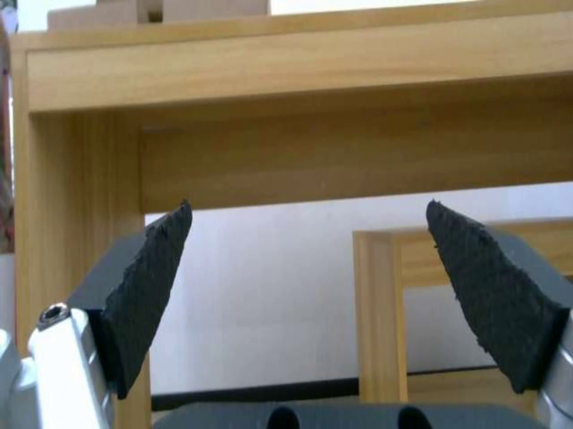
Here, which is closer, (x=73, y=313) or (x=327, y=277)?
(x=73, y=313)

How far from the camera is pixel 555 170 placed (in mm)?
818

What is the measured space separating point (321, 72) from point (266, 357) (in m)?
0.895

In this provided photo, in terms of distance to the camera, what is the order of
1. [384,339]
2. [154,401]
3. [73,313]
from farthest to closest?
[154,401], [384,339], [73,313]

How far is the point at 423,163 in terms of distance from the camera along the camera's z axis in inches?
32.37

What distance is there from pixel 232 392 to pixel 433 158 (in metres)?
0.944

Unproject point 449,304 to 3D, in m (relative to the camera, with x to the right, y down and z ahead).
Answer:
(0.636, 0.268, 1.131)

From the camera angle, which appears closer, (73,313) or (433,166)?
(73,313)

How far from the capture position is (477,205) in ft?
3.720

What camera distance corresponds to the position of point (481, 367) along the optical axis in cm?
113.2

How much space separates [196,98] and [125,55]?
0.134m

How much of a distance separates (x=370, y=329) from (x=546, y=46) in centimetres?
60.1

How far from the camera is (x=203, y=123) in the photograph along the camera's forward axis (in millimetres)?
825

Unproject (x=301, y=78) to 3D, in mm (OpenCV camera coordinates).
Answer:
(24, -168, 479)

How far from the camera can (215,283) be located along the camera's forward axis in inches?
45.12

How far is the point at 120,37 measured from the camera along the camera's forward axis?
0.484 meters

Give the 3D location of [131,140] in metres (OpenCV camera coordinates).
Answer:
(-0.426, -0.152, 0.793)

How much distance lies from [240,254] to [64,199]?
66.1 cm

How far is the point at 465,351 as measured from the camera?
113.1 cm

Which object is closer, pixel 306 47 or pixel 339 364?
pixel 306 47

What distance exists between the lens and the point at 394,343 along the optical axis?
63.6cm

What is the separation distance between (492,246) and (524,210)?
53.64 inches

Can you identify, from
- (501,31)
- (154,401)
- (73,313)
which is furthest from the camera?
(154,401)
